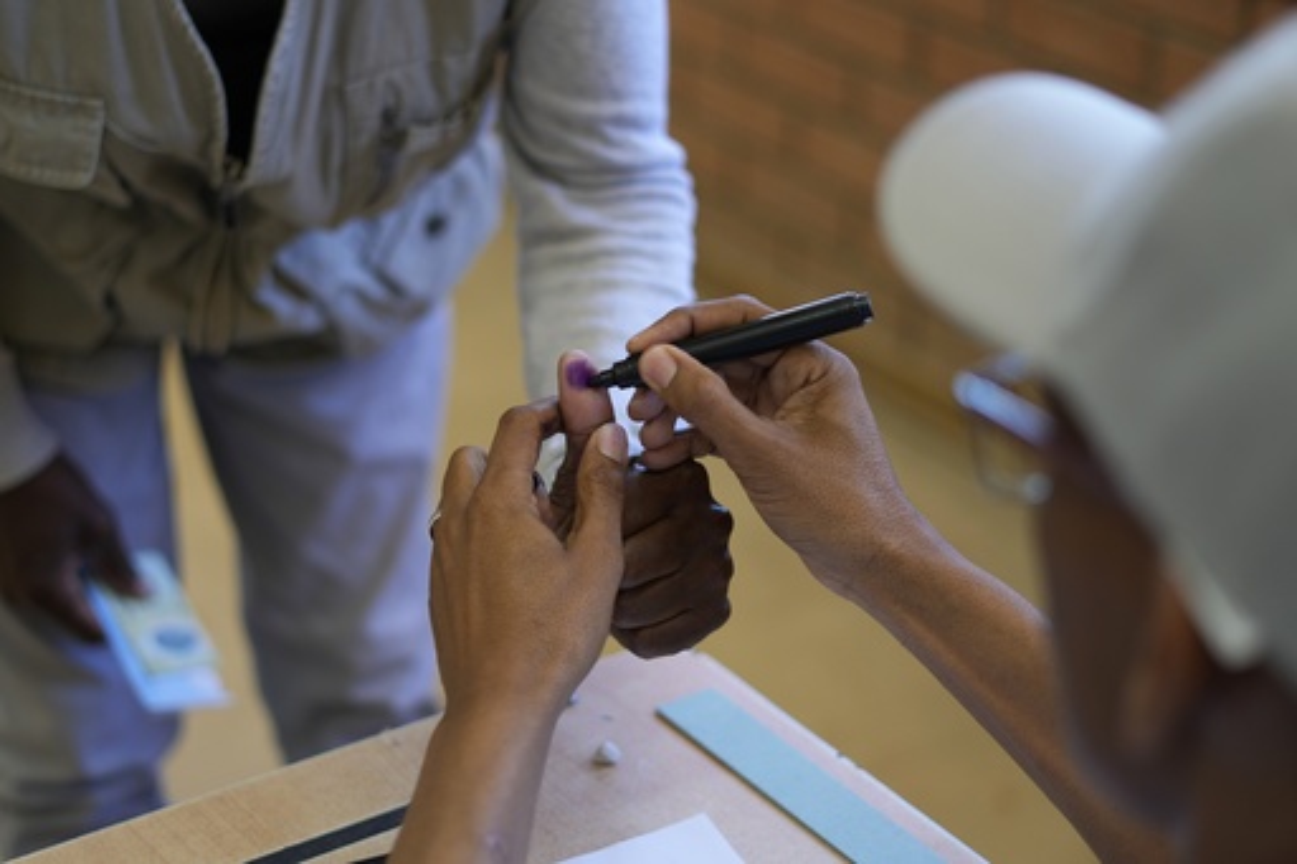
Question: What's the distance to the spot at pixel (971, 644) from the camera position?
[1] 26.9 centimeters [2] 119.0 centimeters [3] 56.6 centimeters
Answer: [2] 119.0 centimeters

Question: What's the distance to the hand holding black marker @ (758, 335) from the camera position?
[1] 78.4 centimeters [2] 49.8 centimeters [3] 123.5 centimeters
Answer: [3] 123.5 centimeters

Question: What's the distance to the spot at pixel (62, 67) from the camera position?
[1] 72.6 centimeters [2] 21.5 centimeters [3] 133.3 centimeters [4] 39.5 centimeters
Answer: [3] 133.3 centimeters

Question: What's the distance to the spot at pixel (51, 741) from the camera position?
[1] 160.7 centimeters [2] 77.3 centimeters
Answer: [1] 160.7 centimeters

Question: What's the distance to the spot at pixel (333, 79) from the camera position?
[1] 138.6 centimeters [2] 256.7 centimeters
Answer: [1] 138.6 centimeters

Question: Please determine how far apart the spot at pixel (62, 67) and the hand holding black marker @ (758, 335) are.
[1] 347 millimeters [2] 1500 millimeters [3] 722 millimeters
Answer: [1] 347 millimeters

